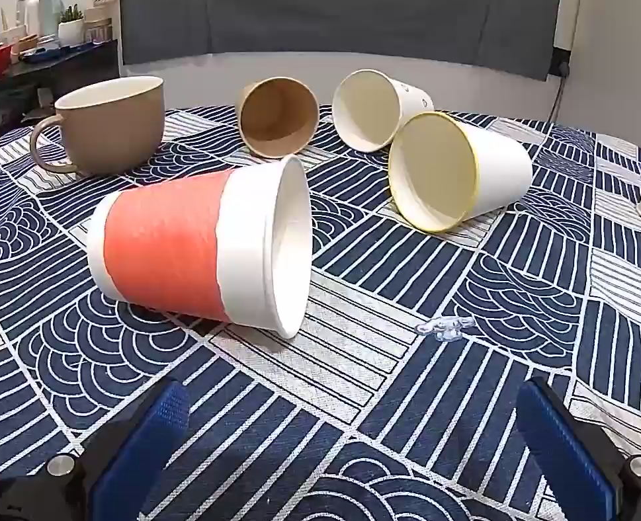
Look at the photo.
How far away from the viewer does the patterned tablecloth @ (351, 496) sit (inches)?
4.7

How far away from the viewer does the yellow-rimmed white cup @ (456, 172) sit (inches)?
9.2

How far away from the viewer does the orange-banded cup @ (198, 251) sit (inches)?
5.6

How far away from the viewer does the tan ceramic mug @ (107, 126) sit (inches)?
10.7

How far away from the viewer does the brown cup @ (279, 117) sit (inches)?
13.9

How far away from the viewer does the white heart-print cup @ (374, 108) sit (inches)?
13.6

